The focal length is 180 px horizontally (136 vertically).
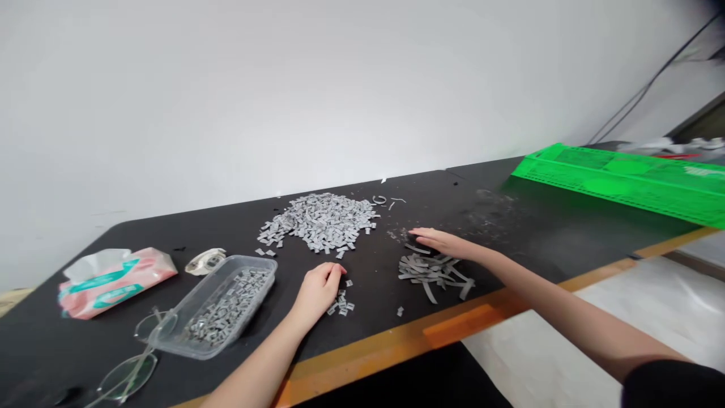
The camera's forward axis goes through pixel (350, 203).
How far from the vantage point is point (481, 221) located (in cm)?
49.3

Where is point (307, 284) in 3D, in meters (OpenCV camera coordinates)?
(-0.073, 0.183, 0.303)

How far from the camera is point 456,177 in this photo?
722 millimetres

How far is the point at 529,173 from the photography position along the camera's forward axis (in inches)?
27.67

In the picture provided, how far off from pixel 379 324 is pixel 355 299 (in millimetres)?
60

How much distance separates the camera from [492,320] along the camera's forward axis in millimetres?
288

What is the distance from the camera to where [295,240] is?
1.508ft

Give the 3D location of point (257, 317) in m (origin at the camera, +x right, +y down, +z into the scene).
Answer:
(-0.167, 0.270, 0.318)

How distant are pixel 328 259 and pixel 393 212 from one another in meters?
0.259

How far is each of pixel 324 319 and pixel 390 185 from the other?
0.557 meters

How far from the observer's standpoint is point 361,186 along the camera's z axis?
2.219ft

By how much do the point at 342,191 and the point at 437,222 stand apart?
1.104 ft

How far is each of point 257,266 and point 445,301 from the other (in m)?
0.373

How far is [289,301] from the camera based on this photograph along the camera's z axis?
339 millimetres

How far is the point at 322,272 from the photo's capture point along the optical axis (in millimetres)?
316

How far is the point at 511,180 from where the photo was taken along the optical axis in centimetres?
71.9

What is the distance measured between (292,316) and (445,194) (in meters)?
0.588

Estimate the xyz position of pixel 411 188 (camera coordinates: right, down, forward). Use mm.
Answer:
(226, -77, 660)
